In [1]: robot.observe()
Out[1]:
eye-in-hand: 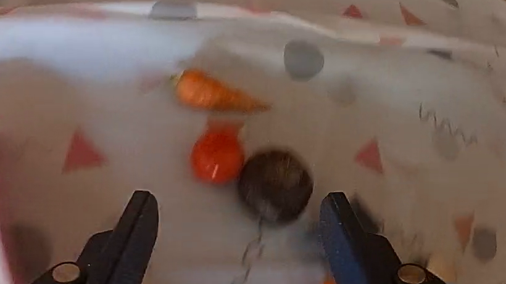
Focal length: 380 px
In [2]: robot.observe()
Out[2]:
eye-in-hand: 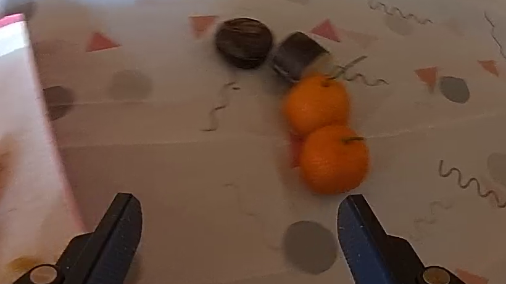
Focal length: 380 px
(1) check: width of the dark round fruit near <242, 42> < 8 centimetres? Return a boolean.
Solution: True
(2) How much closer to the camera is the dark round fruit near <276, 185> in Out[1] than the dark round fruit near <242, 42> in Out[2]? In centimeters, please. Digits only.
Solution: 6.7
